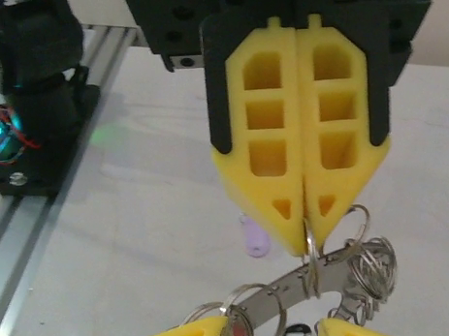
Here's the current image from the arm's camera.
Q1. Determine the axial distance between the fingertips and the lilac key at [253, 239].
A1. 22.7 centimetres

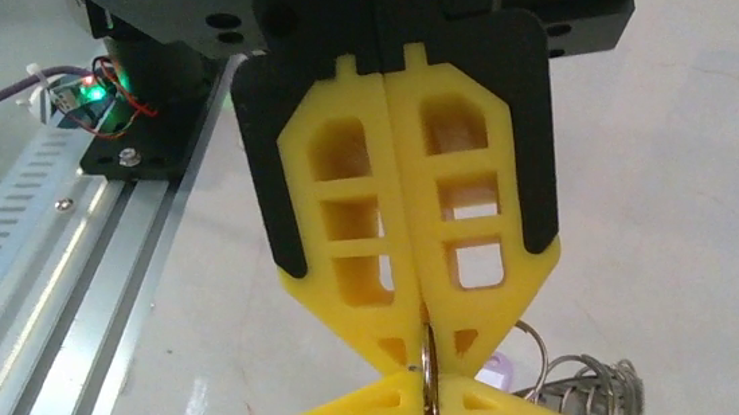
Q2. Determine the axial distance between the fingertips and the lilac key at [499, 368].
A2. 14.4 centimetres

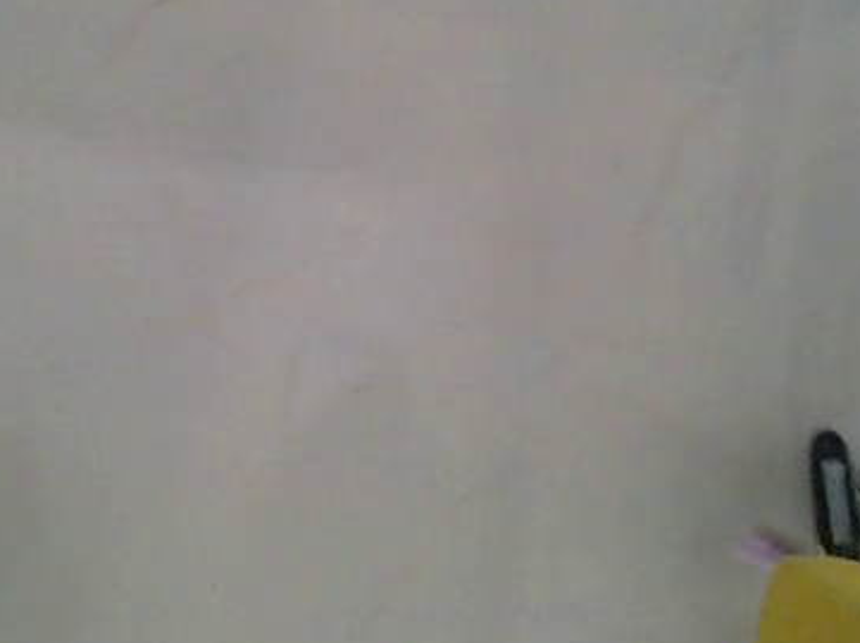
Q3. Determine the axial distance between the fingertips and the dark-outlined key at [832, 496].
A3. 19.4 centimetres

